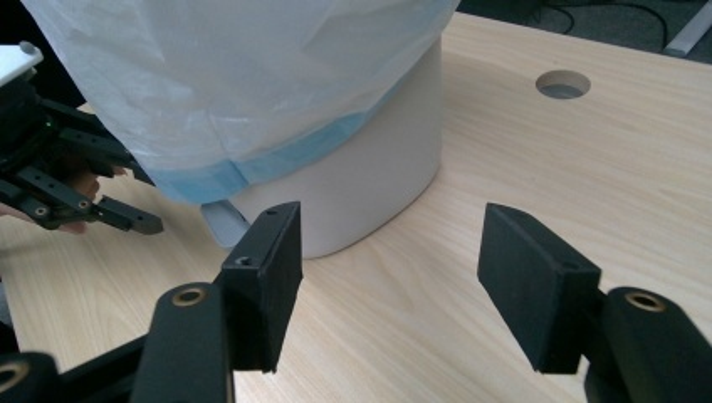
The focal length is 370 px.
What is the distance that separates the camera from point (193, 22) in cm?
12.6

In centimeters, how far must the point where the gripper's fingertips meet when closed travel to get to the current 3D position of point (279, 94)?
7.5

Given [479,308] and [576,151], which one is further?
[576,151]

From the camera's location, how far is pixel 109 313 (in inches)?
12.01

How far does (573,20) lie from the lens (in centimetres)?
159.0

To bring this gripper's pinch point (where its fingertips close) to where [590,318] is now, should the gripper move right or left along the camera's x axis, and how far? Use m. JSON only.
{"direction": "right", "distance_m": 0.036}

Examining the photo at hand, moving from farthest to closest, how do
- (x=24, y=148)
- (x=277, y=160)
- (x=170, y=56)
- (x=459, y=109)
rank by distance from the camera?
1. (x=459, y=109)
2. (x=24, y=148)
3. (x=277, y=160)
4. (x=170, y=56)

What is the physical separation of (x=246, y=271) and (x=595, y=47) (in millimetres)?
462

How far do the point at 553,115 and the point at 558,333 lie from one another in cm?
32.4

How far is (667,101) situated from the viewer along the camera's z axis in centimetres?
32.3

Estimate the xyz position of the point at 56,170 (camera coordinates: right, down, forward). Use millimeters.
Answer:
(-228, -24, 276)

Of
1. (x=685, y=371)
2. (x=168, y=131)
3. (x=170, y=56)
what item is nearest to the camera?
(x=685, y=371)

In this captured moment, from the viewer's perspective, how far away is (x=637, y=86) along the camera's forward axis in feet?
1.122

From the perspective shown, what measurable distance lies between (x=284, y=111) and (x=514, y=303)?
0.118 meters

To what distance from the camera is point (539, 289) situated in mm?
75

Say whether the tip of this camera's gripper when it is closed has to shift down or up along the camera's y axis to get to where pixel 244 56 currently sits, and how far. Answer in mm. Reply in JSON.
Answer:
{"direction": "up", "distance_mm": 61}

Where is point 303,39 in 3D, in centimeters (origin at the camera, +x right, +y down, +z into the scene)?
(-1.9, -5.9, 13.2)

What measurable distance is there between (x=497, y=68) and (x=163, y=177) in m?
0.361

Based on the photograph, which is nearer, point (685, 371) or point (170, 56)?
point (685, 371)

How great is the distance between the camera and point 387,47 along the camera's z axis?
0.156 m

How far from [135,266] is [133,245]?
26 millimetres

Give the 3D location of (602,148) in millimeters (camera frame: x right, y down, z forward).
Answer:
(208, -44, 306)

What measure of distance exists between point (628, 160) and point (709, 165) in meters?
0.051

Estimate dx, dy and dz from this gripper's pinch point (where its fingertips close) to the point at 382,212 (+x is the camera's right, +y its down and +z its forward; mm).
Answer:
(12, 2, 174)

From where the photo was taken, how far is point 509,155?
32.2 cm

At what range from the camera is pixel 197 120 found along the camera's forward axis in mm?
157

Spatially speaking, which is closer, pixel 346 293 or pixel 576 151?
pixel 346 293
